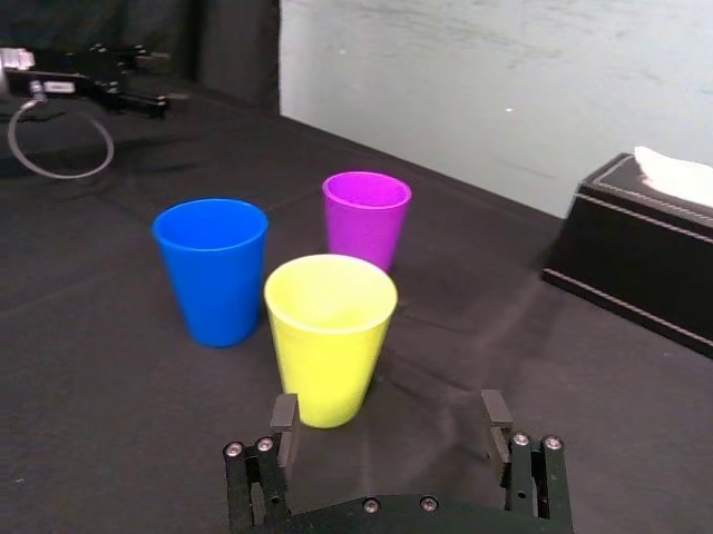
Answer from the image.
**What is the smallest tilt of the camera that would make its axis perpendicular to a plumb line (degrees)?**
34

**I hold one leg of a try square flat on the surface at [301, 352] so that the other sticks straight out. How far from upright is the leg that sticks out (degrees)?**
82

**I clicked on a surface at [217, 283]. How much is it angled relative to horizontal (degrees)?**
82

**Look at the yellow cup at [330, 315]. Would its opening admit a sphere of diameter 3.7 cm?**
yes

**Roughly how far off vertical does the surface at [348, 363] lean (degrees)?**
8

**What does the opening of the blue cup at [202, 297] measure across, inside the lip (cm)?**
6.1

